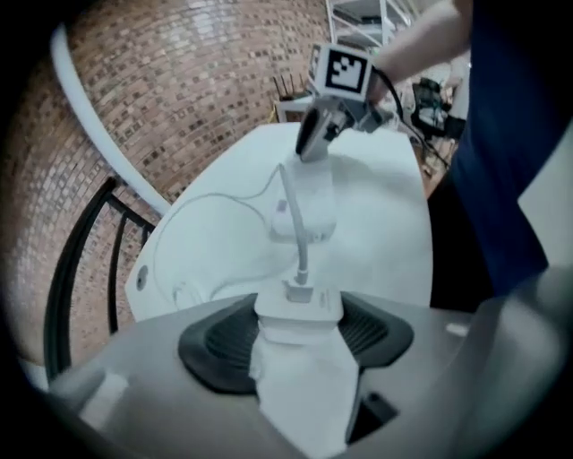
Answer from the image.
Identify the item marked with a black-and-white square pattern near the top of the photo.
another gripper with a fiducial marker
Please estimate how far the spot at (300, 303) lies from pixel (358, 276). Tell me briefly.
approx 107 millimetres
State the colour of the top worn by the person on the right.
dark blue
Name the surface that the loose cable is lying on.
a white tabletop
I need the actual distance from pixel (290, 262) to pixel (360, 278), not the on-screen one. Answer in a sentence.
My estimate is 91 millimetres.
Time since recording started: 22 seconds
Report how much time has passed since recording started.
22 seconds have passed since recording started.
